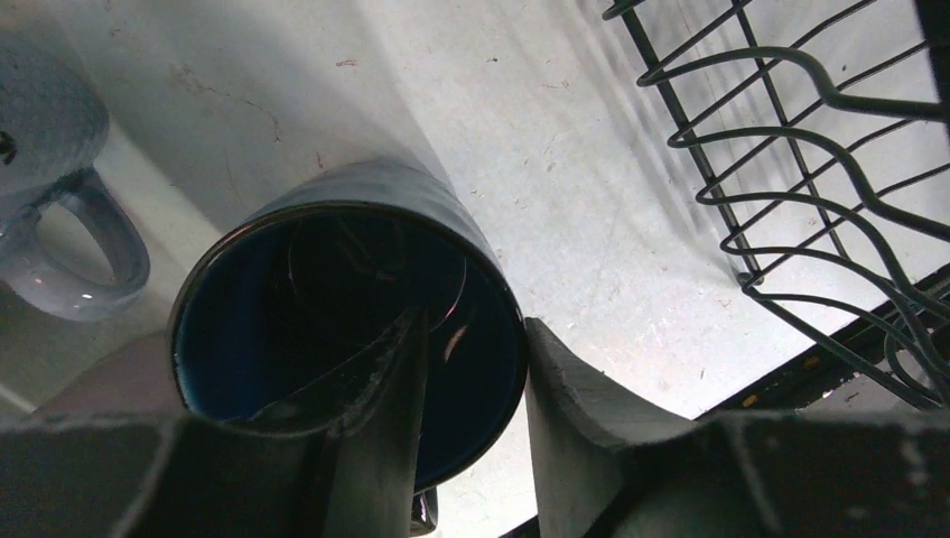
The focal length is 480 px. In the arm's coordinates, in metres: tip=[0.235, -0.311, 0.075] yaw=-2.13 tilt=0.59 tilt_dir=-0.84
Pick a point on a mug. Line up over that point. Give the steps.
Mug: pixel (54, 117)
Spot straight below the gripper: (450, 274)
Offset right in the image ≈ -0.112 m
Offset up in the image ≈ 0.063 m
Image right, in the arm's axes = (cos(yaw), sin(yaw)) = (cos(-2.13), sin(-2.13)) = (-0.531, -0.848)
Image up, in the arm's axes = (-sin(yaw), cos(yaw)) = (0.848, -0.531)
Move = offset right · image right + offset up · image up = -0.112 · (-0.531, -0.848) + 0.063 · (0.848, -0.531) = (0.113, 0.062) m
New position = tip + move = (0.235, -0.311) + (0.113, 0.062) = (0.348, -0.249) m
Length of the move = √(0.113² + 0.062²) = 0.129 m
Lined up already (within 0.02 m)? 0.129 ≥ 0.02, so no
